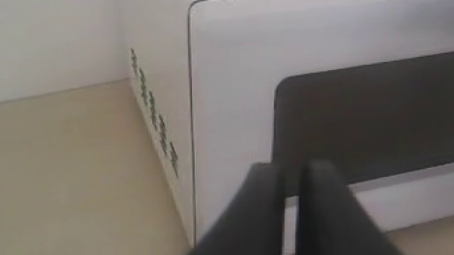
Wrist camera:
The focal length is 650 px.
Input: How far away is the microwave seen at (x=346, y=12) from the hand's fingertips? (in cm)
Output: About 32.1 cm from the microwave seen at (x=346, y=12).
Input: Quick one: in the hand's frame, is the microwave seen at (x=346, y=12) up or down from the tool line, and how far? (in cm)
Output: You'd move 5.1 cm down.
